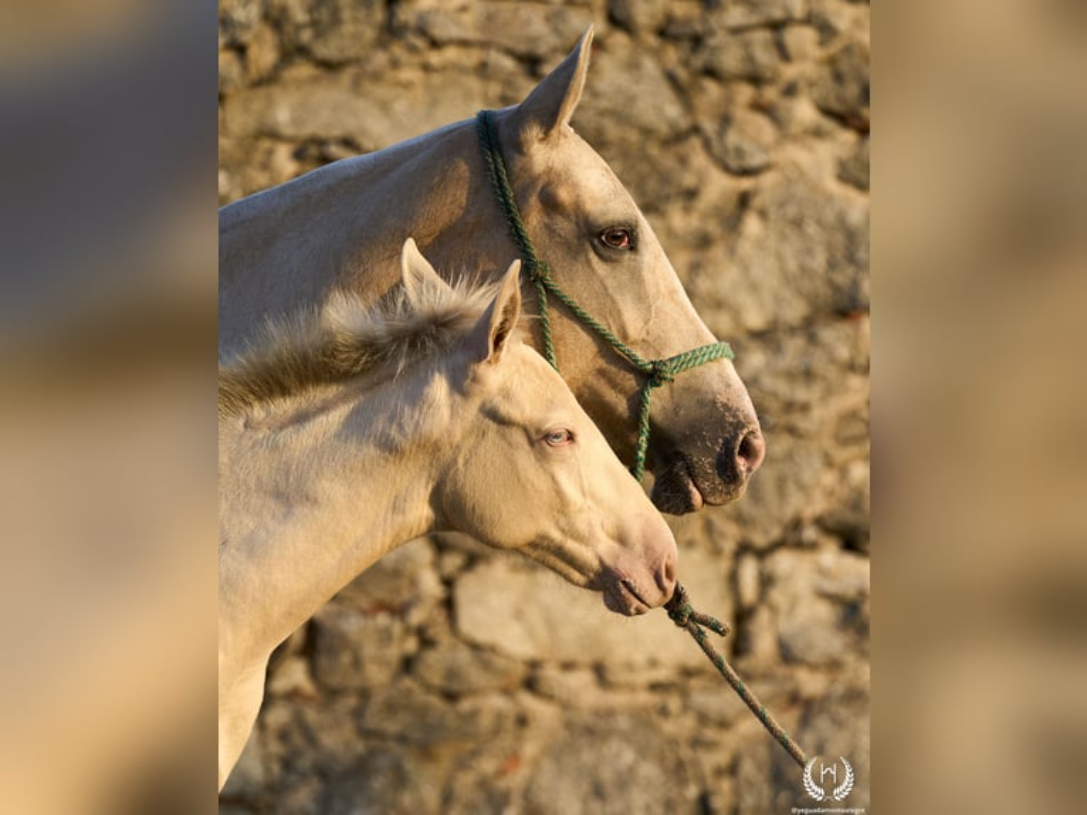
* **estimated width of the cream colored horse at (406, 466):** 0.35 metres
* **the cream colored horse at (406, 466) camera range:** 2.09 metres
